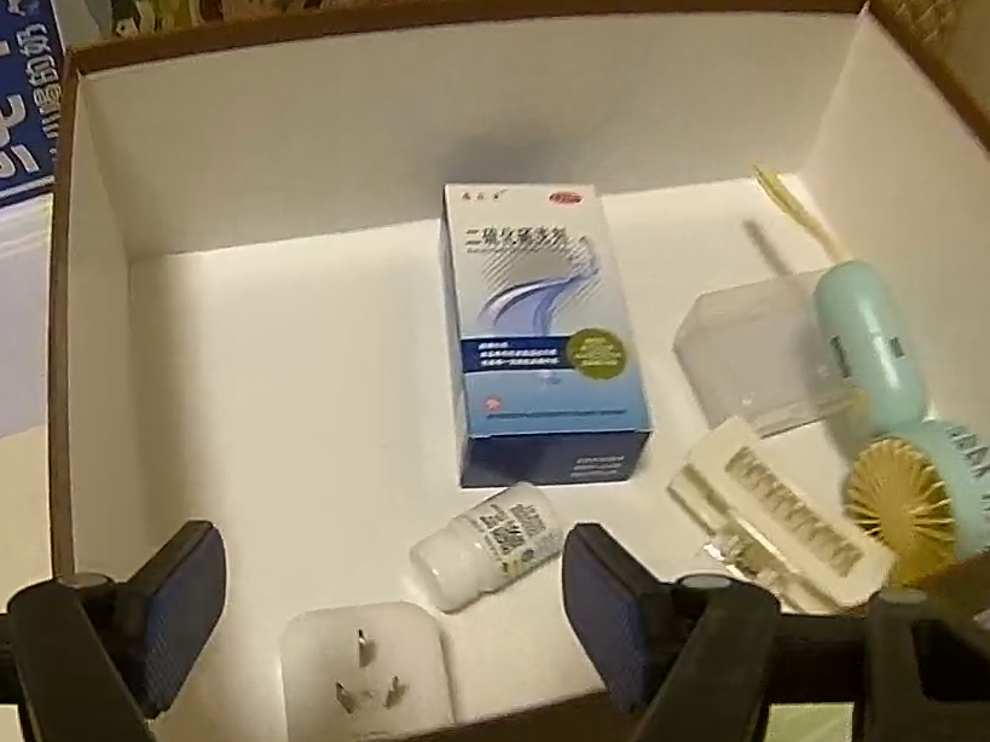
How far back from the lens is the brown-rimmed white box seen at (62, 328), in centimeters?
Approximately 23.0cm.
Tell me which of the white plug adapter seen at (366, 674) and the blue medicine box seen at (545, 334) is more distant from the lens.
My answer is the blue medicine box.
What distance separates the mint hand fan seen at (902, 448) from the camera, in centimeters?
Estimated at 27.8cm.
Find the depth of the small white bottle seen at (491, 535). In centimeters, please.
About 28.9cm.
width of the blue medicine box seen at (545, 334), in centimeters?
Around 6.6cm across.
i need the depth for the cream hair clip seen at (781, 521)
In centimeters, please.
Around 28.8cm.
